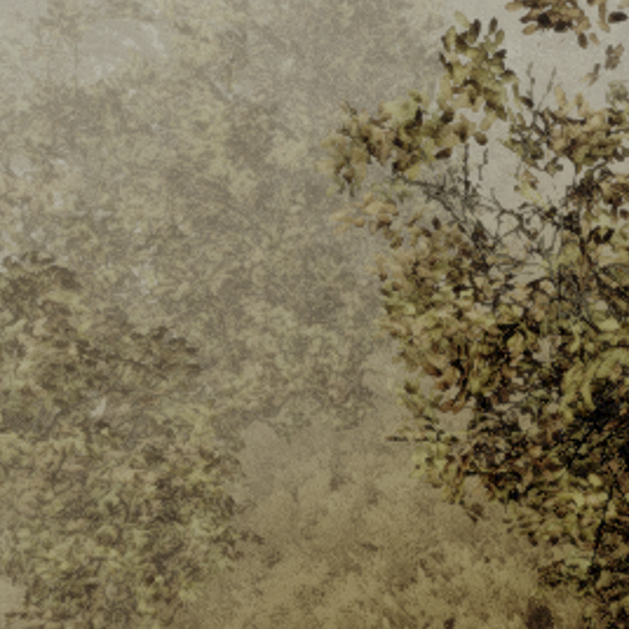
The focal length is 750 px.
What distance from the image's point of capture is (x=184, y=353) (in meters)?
5.97

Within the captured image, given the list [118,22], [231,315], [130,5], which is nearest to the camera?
[130,5]

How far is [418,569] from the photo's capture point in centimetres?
623

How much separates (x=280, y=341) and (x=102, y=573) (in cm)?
316

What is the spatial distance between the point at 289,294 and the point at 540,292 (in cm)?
660

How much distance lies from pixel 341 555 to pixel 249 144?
183 inches

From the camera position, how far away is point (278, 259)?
8358 millimetres

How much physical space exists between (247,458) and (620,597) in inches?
268

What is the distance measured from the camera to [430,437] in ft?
9.77

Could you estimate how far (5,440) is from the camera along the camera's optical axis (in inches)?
183

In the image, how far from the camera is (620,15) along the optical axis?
234 centimetres

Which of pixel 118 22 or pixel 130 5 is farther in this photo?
pixel 118 22

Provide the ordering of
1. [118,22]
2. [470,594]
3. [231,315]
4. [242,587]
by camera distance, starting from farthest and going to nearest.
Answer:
[118,22] → [231,315] → [242,587] → [470,594]

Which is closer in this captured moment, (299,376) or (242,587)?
(242,587)

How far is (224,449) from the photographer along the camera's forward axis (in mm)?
9092

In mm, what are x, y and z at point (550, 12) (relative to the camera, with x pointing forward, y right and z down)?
(2384, 775, -976)

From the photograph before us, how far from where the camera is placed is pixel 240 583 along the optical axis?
7585mm

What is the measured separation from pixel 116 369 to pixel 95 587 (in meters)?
1.66

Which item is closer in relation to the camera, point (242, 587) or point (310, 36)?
point (242, 587)

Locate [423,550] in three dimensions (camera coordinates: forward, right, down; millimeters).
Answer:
(6849, 1043, 2214)

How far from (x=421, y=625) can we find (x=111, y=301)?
4.55m

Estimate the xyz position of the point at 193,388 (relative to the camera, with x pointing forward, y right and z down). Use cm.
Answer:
(848, -119, 82)

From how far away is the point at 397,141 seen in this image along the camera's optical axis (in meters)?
2.20
